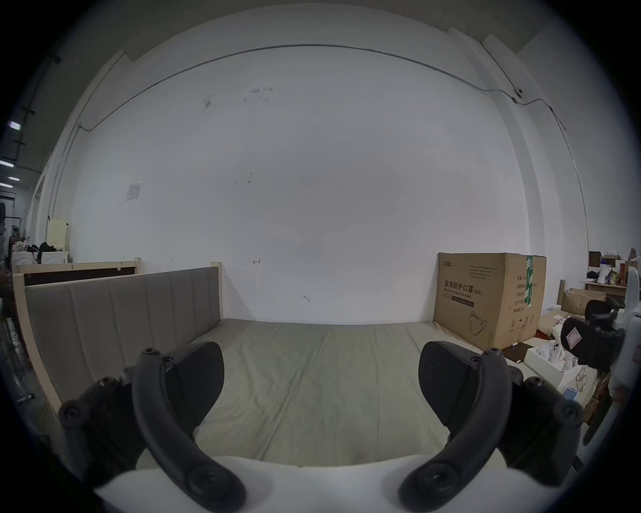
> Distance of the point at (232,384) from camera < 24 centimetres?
no
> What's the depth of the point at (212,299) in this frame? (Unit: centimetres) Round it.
103 centimetres
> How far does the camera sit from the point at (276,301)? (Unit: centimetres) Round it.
119 centimetres
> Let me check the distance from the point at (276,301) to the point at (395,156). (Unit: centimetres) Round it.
131 centimetres
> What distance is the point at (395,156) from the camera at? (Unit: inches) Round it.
47 inches
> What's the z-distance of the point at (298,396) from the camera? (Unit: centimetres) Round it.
48 centimetres
